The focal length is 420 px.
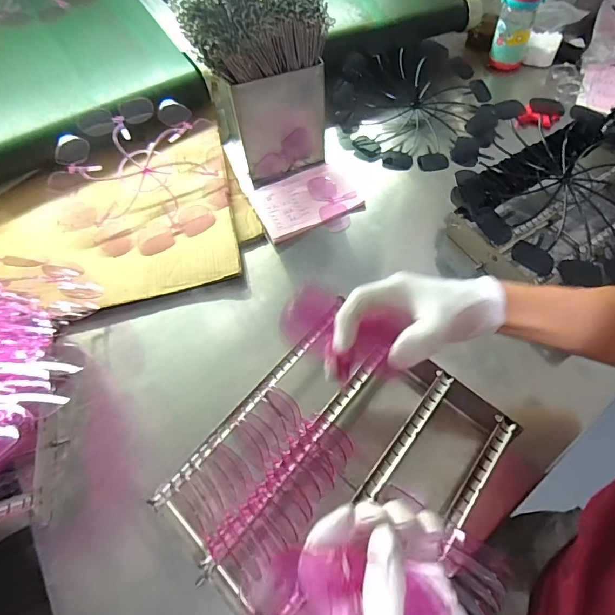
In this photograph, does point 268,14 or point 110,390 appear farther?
point 110,390

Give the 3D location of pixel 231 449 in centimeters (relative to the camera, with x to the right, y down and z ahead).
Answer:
(-7.6, 13.9, 47.3)

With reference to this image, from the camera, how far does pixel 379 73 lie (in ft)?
2.605

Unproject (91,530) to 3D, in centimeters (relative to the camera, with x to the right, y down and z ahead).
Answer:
(-23.2, 23.3, 52.8)

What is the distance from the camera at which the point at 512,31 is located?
0.811m

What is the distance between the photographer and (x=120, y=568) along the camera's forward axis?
52.1 cm

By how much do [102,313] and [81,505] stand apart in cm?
23.1

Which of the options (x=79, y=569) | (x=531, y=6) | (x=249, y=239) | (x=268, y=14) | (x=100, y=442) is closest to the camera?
(x=268, y=14)

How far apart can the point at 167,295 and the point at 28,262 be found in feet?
0.725

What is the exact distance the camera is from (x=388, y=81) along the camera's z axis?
0.803 metres

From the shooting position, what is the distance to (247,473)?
1.510ft

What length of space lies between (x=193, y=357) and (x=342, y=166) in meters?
0.422

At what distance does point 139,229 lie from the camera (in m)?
0.688

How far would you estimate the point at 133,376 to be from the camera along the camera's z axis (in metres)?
0.607

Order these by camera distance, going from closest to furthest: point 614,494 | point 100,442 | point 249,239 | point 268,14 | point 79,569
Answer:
point 614,494
point 268,14
point 79,569
point 100,442
point 249,239

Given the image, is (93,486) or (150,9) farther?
(150,9)

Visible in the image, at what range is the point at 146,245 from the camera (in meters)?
0.673

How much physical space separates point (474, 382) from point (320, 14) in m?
0.646

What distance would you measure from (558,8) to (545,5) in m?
0.035

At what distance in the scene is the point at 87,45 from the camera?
782mm

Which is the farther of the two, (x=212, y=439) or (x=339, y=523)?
(x=212, y=439)

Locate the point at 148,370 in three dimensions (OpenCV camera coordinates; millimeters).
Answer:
(-212, 77, 610)

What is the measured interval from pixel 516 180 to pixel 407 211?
0.582ft
